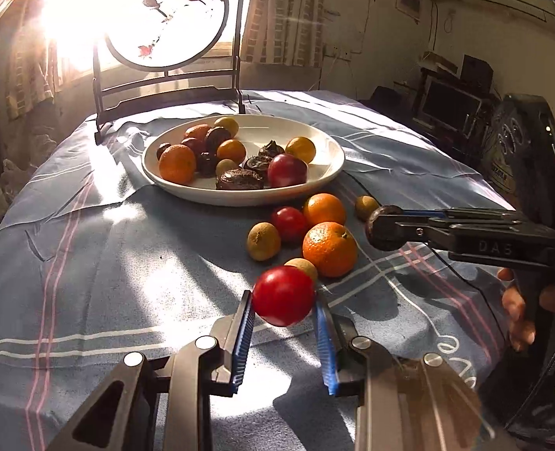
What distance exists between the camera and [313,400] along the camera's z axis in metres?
0.095

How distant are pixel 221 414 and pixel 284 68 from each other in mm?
1350

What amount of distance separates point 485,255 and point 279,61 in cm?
119.4

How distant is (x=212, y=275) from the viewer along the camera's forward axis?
6.82 inches

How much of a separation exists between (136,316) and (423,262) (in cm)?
24.5

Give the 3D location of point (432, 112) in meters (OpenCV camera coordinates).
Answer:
(1.059, -0.803, 1.275)

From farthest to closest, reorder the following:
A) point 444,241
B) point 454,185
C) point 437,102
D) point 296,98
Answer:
point 437,102 > point 296,98 > point 454,185 > point 444,241

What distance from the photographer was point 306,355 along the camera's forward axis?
0.423 ft

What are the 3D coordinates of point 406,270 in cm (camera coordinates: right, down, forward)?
(11.3, 3.9, 18.7)

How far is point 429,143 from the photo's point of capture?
0.507 meters

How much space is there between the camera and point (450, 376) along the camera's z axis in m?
0.049

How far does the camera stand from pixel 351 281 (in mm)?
178

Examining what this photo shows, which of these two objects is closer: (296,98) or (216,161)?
(216,161)

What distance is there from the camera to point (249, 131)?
37.5 cm

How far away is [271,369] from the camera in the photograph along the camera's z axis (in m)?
0.120

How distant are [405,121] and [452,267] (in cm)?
121.8

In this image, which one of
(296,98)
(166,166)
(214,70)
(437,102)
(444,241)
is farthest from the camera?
(437,102)

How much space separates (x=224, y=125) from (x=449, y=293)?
357 mm

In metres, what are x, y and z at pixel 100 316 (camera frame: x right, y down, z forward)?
(-0.130, 0.064, 0.131)

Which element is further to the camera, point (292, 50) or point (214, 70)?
point (292, 50)

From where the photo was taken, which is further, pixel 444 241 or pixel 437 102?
pixel 437 102

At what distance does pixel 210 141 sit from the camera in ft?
0.933

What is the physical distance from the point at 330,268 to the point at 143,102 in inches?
21.99
